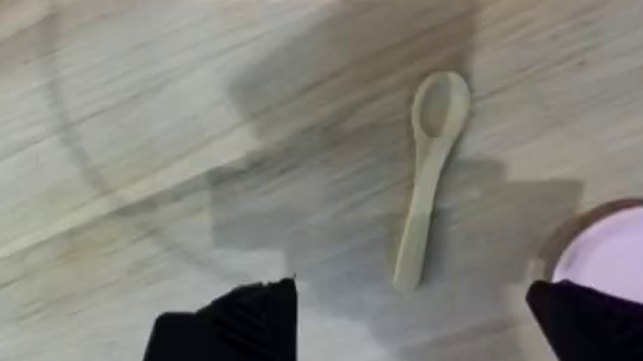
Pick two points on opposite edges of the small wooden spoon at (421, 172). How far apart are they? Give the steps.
True size ~ 10.5 cm
Edges: (393, 274), (451, 70)
Size in the image = sqrt((451 - 393)**2 + (274 - 70)**2) = 212 px
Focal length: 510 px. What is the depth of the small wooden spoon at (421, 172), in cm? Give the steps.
Distance from the camera = focal length * true size / size in the image = 510 * 10.5 / 212 = 25.3 cm
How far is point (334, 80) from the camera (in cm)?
23.6
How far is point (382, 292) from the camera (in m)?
0.282
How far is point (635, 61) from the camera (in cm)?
22.7
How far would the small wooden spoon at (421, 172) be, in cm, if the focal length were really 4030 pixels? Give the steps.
Distance from the camera = focal length * true size / size in the image = 4030 * 10.5 / 212 = 199.6 cm
